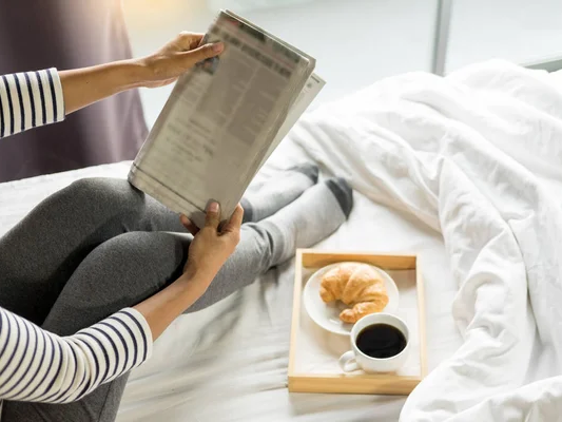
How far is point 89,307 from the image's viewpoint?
86 centimetres

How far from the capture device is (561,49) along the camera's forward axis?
2.36m

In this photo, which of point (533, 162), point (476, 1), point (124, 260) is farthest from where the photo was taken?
point (476, 1)

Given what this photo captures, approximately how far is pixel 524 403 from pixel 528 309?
0.78 feet

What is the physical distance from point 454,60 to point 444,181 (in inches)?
56.0

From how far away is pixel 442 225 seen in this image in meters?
1.17

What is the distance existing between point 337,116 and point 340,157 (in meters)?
0.11

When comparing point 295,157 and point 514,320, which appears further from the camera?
point 295,157

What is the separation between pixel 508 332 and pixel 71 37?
1.19 meters

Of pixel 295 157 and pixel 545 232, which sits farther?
pixel 295 157

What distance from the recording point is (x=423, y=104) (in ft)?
4.56

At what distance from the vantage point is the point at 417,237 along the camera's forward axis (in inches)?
48.7

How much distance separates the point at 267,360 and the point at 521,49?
71.5 inches

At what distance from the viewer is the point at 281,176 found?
1.40m

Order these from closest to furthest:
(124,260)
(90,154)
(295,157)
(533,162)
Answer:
(124,260) → (533,162) → (295,157) → (90,154)

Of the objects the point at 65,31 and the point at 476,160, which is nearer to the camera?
the point at 476,160

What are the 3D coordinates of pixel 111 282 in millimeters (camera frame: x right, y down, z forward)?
(-212, 89, 873)

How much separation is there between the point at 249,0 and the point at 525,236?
161 centimetres

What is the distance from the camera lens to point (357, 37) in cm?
253

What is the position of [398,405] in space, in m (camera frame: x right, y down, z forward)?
(0.16, 0.27, 0.96)

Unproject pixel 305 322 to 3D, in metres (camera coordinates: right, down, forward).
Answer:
(0.04, 0.17, 1.09)

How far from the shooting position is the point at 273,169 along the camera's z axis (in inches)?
56.8

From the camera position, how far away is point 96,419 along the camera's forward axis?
2.73 ft
